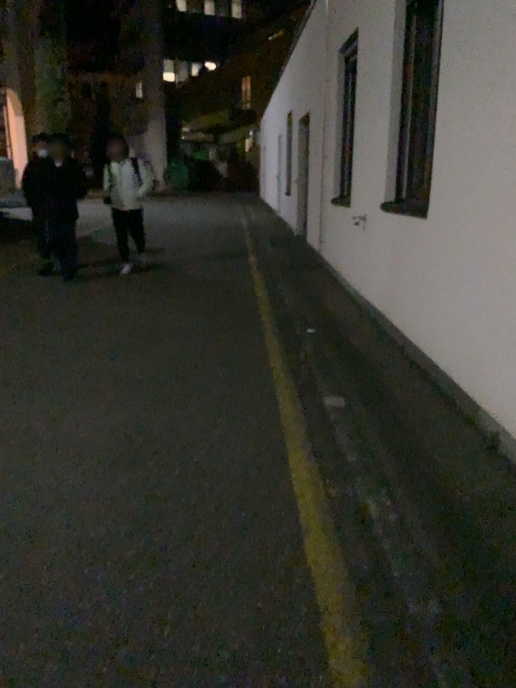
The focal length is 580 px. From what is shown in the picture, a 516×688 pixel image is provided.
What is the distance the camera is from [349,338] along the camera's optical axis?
472 centimetres

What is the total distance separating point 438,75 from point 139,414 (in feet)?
8.97

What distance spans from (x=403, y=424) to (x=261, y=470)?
894mm

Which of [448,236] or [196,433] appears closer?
[196,433]

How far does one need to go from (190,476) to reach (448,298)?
71.6 inches

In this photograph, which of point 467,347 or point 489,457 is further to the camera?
point 467,347

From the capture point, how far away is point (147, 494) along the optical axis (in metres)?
2.50

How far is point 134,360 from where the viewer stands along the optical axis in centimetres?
419

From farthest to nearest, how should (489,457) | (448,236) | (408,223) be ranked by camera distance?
(408,223)
(448,236)
(489,457)

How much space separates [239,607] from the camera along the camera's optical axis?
188 centimetres

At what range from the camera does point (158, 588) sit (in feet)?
6.38

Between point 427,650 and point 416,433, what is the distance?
145 cm

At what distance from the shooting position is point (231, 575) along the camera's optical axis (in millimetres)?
2025

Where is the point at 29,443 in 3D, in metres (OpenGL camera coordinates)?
(-1.15, -0.54, -2.93)

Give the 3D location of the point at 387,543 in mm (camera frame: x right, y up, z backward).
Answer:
(495, -786, -2195)

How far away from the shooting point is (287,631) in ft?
5.87

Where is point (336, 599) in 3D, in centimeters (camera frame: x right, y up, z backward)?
(27, -89, -194)

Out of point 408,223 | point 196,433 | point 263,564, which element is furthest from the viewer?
point 408,223

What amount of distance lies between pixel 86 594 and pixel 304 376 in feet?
7.55

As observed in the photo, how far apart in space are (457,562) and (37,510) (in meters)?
1.64

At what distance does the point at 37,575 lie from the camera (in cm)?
199

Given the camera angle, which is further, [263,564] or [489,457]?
[489,457]

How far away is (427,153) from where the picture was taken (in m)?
3.75
